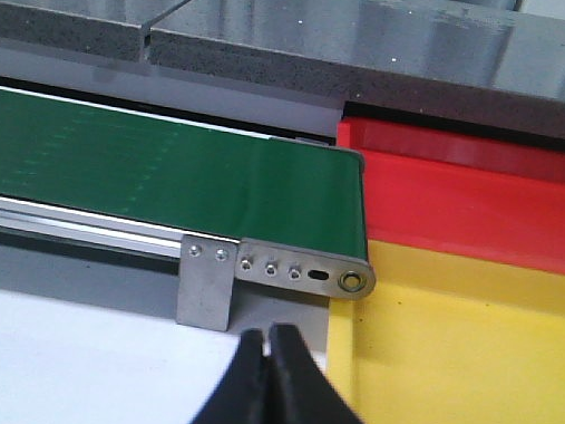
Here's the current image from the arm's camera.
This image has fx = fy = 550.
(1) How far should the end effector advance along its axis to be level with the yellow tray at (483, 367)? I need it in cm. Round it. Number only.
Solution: 20
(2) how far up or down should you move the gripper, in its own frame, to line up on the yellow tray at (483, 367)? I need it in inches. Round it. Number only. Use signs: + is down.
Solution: 6
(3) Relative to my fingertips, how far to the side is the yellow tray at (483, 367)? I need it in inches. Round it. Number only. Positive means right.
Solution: 5
